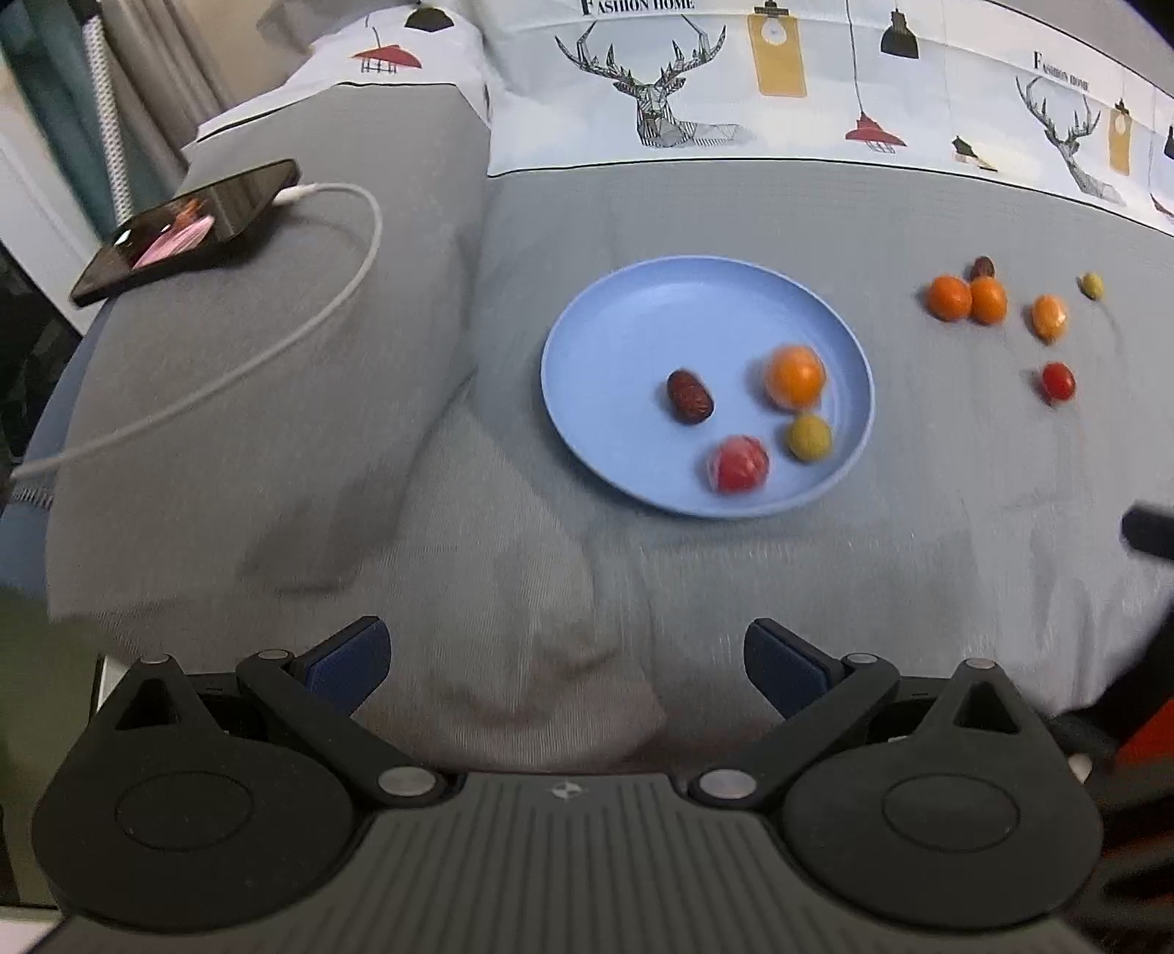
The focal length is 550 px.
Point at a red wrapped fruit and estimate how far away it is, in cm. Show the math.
Location: (737, 464)
Opposite edges: (739, 435), (739, 494)
Size in the image = 494 - 435 = 59 px
Real size: about 3.0 cm
Depth = focal length * real size / size in the image = 550 * 3.0 / 59 = 28.0 cm
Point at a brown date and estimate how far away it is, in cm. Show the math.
Location: (690, 396)
Opposite edges: (675, 371), (700, 422)
Size in the image = sqrt((700 - 675)^2 + (422 - 371)^2) = 57 px
Real size: about 3.2 cm
Depth = focal length * real size / size in the image = 550 * 3.2 / 57 = 30.9 cm
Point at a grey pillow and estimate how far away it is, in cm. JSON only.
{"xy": [257, 410], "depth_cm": 18.2}
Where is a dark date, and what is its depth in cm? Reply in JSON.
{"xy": [984, 267], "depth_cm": 33.0}
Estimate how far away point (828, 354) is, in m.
0.307
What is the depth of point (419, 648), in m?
0.191
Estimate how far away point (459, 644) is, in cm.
20.3
